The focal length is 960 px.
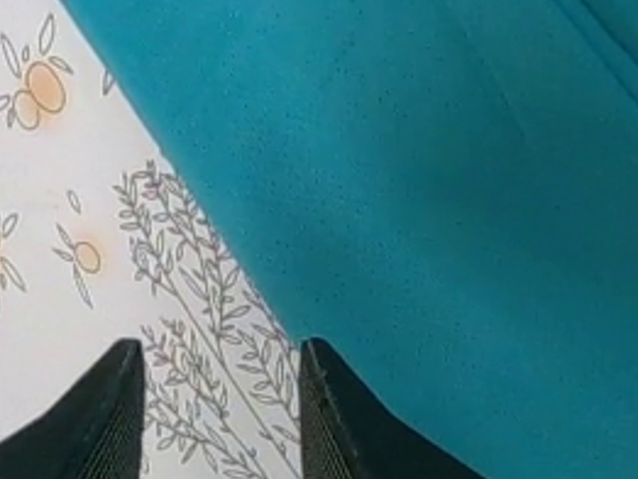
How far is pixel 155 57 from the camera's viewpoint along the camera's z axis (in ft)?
0.638

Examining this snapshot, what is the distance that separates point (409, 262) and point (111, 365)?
0.074 m

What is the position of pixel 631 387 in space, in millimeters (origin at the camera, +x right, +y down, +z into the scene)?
(54, 26, 172)

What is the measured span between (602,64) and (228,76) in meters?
0.071

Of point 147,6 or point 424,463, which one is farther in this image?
point 147,6

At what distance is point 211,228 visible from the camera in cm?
21.3

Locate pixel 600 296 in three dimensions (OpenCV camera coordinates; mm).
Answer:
(47, 10, 169)

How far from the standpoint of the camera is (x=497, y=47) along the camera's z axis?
16.2 cm

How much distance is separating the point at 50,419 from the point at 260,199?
94mm

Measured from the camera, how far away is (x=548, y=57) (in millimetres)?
158

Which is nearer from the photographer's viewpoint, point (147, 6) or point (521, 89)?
point (521, 89)

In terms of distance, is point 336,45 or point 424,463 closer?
point 424,463

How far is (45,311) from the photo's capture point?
0.251 meters

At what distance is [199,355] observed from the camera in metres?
0.228

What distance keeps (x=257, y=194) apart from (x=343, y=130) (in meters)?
0.024

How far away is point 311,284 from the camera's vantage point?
0.196 meters

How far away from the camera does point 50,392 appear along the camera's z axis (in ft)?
0.860
